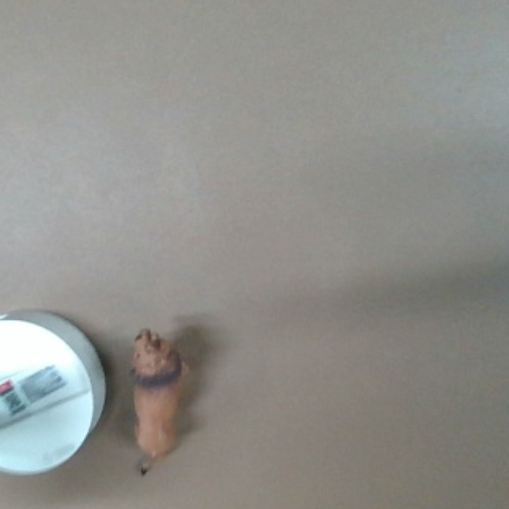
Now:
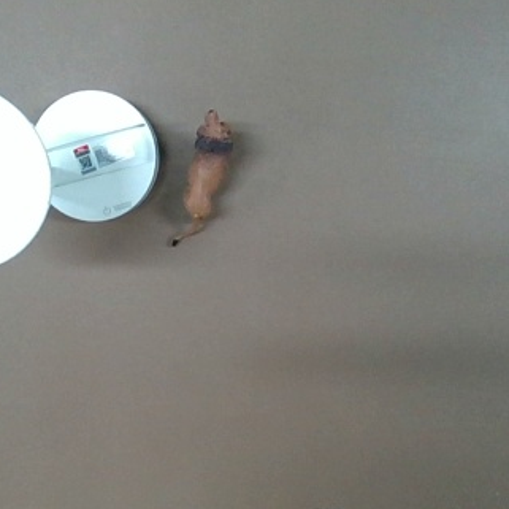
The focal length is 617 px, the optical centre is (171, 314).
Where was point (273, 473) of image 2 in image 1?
out of view
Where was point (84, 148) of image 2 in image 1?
[7, 384]
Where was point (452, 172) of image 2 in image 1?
[487, 327]
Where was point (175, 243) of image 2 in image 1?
[144, 471]
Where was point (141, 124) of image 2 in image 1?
[67, 349]
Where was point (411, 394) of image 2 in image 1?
out of view
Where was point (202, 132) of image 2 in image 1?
[133, 364]
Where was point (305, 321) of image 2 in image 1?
out of view
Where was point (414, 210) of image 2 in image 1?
[445, 382]
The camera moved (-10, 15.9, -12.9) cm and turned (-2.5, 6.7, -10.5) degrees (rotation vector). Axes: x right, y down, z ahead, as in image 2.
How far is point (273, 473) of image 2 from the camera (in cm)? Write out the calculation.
Same point in image 1: out of view, so can't triangulate
Depth by eye ≈ 66.2 cm
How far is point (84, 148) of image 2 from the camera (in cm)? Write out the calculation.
Same point in image 1: (7, 384)
Lens distortion: small
With the camera's turn undone = (7, 384) rotated by (2.5, -6.7, 10.5) degrees = (-80, 320)
Disparity in y = 320 − 148 = 172 px
Pixels from centre = 320 − 314 = 6 px
Depth = (focal length × move down − pixels from centre × move ahead) ÷ disparity = (617 × 15.9 − 6 × (-12.9)) ÷ 172 = (9810.3 − (-77.4)) ÷ 172 = 9887.7 ÷ 172 = 57.5 cm
